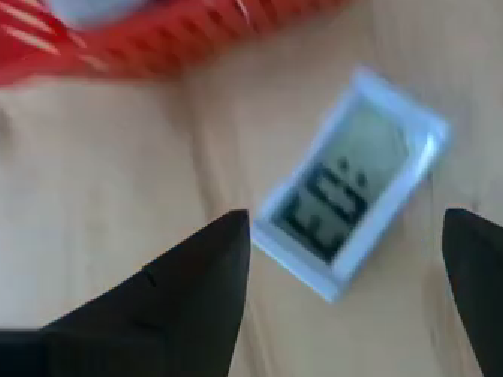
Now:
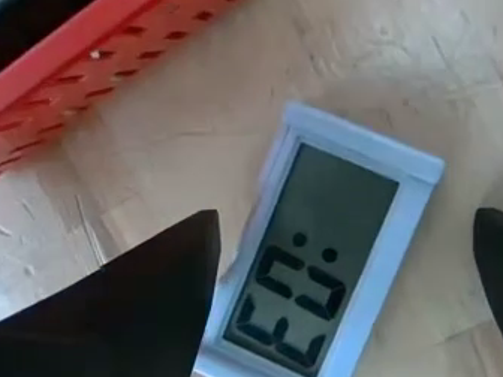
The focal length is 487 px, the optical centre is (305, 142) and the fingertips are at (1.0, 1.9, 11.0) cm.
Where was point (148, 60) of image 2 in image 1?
[269, 26]
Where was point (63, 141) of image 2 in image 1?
[184, 70]
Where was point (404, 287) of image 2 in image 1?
[403, 223]
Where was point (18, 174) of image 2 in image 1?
[145, 86]
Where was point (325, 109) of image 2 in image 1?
[382, 84]
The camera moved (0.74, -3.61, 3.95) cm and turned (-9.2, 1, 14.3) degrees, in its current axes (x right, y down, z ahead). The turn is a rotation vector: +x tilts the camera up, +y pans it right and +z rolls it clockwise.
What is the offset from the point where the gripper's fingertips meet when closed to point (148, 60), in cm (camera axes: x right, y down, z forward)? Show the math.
Same point in image 1: (269, 26)
Lens distortion: small
Without the rotation = (269, 26) rotated by (9.2, -1, -14.3) degrees = (219, -46)
Disparity in y = -46 - 60 = -106 px
Pixels from centre = -46 - 142 = -188 px
Depth = (focal length · move down - pixels from centre · move ahead) / disparity = (487 · (-3.61) - (-188) · 3.95) / (-106) = (-1758.07 - (-742.6)) / (-106) = -1015.47 / (-106) = 9.6 cm
Right of the camera = (x - centre x) · depth / focal length = (148 - 305) · 9.6 / 487 = -3.1 cm
Down from the camera = (y - centre y) · depth / focal length = (60 - 142) · 9.6 / 487 = -1.6 cm
From the fingertips = (right, down, depth) - fingertips = (-3.1, -1.6, 9.6) - (1.0, 1.9, 11.0) = (-4.1, -3.5, -1.4) cm
Between the fingers? no
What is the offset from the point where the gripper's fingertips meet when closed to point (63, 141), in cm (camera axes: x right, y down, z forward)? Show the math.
Same point in image 1: (184, 70)
Lens distortion: small
Without the rotation = (184, 70) rotated by (9.2, -1, -14.3) degrees = (146, 23)
Disparity in y = 23 - 141 = -118 px
Pixels from centre = 23 - 142 = -119 px
Depth = (focal length · move down - pixels from centre · move ahead) / disparity = (487 · (-3.61) - (-119) · 3.95) / (-118) = (-1758.07 - (-470.05)) / (-118) = -1288.02 / (-118) = 10.9 cm
Right of the camera = (x - centre x) · depth / focal length = (63 - 305) · 10.9 / 487 = -5.4 cm
Down from the camera = (y - centre y) · depth / focal length = (141 - 142) · 10.9 / 487 = 0.0 cm
From the fingertips = (right, down, depth) - fingertips = (-5.4, 0.0, 10.9) - (1.0, 1.9, 11.0) = (-6.4, -1.9, -0.1) cm
Between the fingers? no
